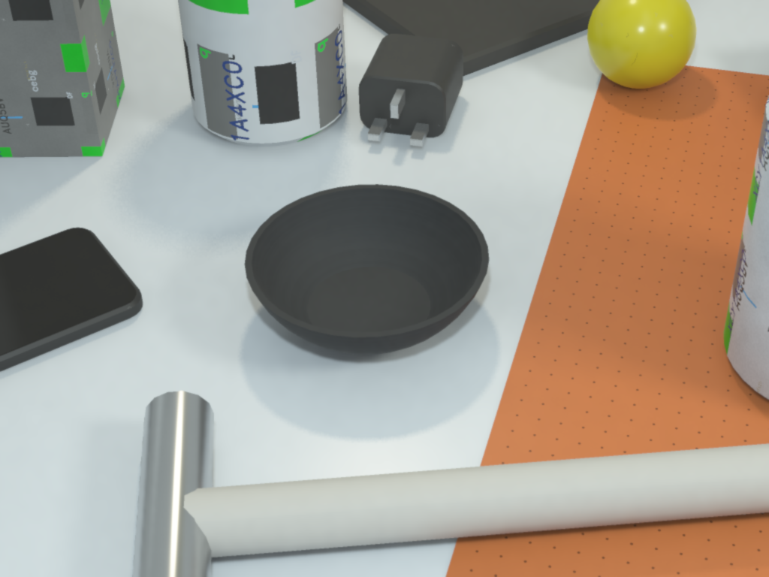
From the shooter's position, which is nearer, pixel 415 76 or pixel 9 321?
pixel 9 321

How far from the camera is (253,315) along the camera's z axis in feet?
1.920

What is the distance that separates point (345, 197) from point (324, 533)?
0.602 feet

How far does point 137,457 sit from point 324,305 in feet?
0.362

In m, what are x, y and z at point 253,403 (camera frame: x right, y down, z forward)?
(-0.053, 0.047, 0.543)

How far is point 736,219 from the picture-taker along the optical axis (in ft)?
2.064

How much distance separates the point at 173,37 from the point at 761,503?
45.2 centimetres

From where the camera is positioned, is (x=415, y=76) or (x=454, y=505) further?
(x=415, y=76)

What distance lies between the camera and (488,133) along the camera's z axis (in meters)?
0.690

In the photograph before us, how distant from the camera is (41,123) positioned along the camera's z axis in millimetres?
669

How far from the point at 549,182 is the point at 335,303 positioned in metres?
0.139

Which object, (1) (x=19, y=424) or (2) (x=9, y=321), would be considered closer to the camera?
(1) (x=19, y=424)

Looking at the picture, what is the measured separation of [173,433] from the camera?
49.4 cm

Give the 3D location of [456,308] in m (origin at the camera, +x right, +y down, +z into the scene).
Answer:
(0.029, 0.008, 0.537)

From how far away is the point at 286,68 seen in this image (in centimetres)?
65.2

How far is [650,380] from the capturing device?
54.7 centimetres

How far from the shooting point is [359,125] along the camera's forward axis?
0.699 meters

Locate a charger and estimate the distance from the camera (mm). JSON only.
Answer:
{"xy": [411, 87], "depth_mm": 671}
